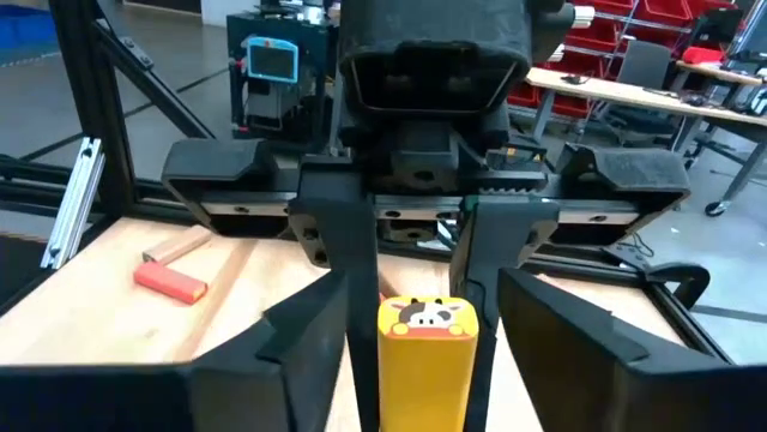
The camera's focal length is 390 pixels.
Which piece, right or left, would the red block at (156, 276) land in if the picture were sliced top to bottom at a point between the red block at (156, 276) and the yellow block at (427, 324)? left
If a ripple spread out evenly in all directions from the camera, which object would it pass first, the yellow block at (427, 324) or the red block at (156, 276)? the yellow block
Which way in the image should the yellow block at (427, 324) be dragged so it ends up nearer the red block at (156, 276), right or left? left
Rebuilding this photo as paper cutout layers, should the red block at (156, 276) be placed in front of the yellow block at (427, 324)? no
